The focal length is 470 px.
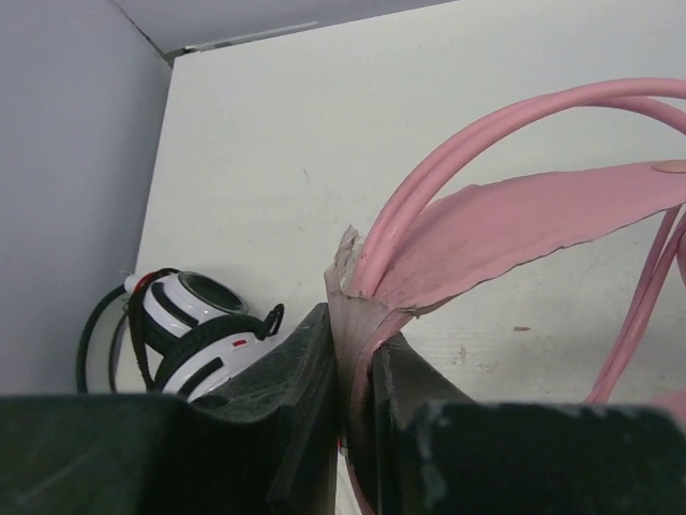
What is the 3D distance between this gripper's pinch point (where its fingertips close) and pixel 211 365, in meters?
0.22

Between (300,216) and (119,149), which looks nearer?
(300,216)

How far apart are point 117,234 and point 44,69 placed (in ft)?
0.58

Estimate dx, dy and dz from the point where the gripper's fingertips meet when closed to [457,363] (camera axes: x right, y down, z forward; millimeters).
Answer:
(89, 67, 223)

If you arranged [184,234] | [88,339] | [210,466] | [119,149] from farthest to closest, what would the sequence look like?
[119,149] → [184,234] → [88,339] → [210,466]

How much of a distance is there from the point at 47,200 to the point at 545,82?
0.49 m

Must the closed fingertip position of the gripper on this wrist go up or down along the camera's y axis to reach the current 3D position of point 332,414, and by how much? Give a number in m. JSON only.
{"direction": "down", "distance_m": 0.018}

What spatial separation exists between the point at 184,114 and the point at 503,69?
365 millimetres

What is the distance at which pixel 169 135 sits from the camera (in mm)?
562

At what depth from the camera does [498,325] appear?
370 mm

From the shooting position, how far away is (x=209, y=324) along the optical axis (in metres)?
0.35

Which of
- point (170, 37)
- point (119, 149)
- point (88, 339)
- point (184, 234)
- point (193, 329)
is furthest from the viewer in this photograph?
point (170, 37)

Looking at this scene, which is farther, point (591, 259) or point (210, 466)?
point (591, 259)

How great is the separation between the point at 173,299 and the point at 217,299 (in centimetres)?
3.3

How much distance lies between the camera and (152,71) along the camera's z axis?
61.4 centimetres

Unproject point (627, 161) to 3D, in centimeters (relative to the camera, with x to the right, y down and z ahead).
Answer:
(24.1, -8.1, 37.7)

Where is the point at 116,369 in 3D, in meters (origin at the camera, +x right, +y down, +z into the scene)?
(-0.229, 0.114, 0.481)

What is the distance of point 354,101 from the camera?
49.1cm

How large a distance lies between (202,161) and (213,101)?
8.0cm

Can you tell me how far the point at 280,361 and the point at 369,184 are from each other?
0.37 m

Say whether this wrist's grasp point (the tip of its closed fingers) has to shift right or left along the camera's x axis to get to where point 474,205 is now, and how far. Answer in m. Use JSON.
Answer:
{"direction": "right", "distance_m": 0.033}

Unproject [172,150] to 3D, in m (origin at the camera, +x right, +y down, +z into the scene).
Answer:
(-0.198, -0.124, 0.553)

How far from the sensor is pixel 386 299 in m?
0.11

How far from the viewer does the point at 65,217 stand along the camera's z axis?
48.3cm

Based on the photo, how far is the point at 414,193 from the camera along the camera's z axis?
12.9cm

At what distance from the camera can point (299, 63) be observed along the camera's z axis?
1.745 feet

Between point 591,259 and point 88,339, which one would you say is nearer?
point 591,259
